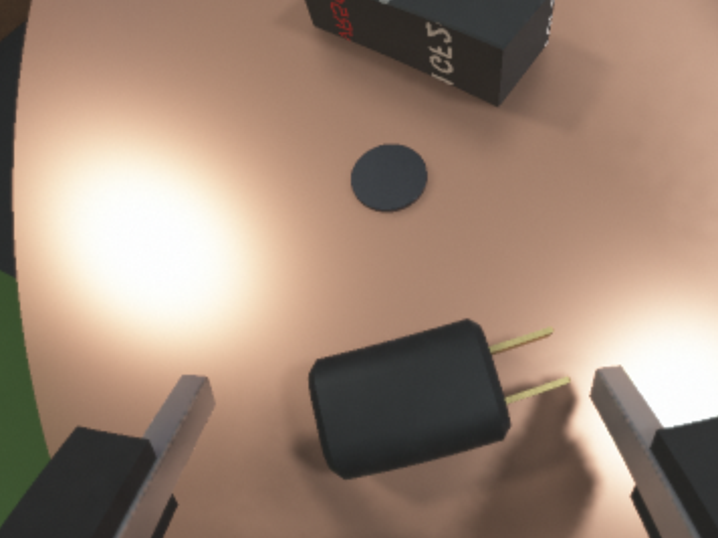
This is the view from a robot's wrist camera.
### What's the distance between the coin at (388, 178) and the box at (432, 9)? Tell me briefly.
Straight line: 5.6 cm.

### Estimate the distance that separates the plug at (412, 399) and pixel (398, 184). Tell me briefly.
~6.9 cm

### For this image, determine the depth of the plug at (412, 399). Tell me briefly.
It's roughly 9.6 cm from the lens.

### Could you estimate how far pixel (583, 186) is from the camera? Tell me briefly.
12.9 cm from the camera.

